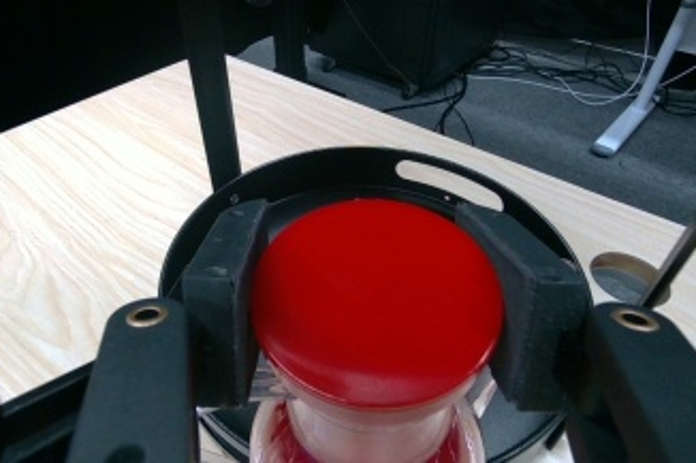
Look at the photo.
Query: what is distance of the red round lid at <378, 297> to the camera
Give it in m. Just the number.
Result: 0.078
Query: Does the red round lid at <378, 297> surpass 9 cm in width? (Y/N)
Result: N
